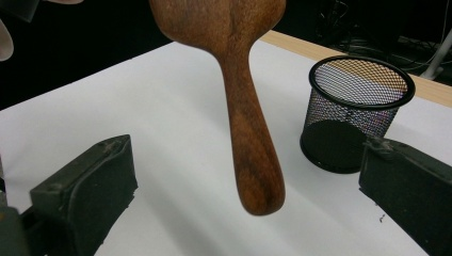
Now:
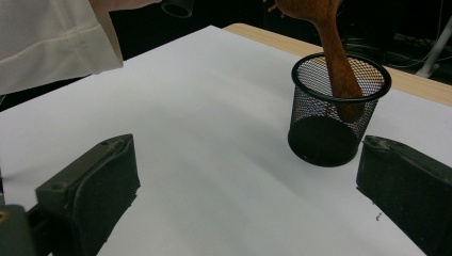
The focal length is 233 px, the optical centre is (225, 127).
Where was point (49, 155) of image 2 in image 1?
[52, 155]
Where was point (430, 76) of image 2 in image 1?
[434, 79]
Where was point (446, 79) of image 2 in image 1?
[449, 83]
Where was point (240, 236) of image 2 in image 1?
[252, 244]
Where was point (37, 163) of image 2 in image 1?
[40, 163]
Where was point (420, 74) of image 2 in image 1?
[424, 77]
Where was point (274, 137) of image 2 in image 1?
[285, 140]
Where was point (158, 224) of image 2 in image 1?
[166, 230]
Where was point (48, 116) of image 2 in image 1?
[51, 114]
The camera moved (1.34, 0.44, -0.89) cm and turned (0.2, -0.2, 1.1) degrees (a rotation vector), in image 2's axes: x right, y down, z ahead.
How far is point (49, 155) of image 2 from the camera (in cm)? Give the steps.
Same point in image 1: (52, 155)
Lens distortion: small
Corrected for the turn = (52, 155) rotated by (-0.2, 0.2, -1.1) degrees = (54, 159)
Shift in x = 54 - 49 = 5 px, too small to triangulate
Depth by eye ≈ 32.2 cm
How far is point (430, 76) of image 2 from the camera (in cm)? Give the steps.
Same point in image 1: (434, 79)
Lens distortion: small
Corrected for the turn = (434, 79) rotated by (-0.2, 0.2, -1.1) degrees = (434, 76)
Shift in x = 434 - 430 = 4 px, too small to triangulate
Depth by eye ≈ 137.0 cm
